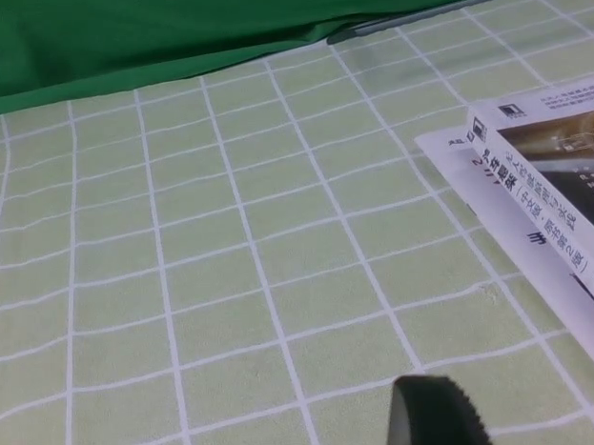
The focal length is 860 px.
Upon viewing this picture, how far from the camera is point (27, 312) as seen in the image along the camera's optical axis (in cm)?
44.1

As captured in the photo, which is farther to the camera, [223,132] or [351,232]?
[223,132]

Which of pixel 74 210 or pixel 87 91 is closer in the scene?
pixel 74 210

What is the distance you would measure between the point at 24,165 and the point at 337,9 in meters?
0.259

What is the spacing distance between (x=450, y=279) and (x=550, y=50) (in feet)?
0.744

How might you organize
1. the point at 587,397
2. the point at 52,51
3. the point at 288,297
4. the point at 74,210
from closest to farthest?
the point at 587,397
the point at 288,297
the point at 74,210
the point at 52,51

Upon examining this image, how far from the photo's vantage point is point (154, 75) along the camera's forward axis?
2.159 feet

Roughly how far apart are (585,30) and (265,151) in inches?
8.65

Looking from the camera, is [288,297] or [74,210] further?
[74,210]

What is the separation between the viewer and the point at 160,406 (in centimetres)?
36.6

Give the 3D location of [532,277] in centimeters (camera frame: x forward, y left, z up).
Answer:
(38.7, -10.2, -2.4)

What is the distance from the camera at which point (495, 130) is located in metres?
0.448

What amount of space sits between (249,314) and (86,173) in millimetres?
205

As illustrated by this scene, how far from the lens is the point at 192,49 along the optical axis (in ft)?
2.177

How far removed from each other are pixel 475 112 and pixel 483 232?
0.081 meters

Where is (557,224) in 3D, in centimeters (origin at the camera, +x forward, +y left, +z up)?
(38.5, -11.2, -0.1)

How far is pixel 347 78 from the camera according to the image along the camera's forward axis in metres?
0.592

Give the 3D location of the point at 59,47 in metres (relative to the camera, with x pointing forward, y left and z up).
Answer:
(0.646, 0.181, 0.135)

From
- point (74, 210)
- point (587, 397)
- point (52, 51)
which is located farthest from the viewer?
point (52, 51)

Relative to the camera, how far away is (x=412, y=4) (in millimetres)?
657

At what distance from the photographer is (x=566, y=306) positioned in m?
0.368

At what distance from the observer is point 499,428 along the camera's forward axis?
324 mm

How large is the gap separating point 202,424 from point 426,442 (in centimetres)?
26.8
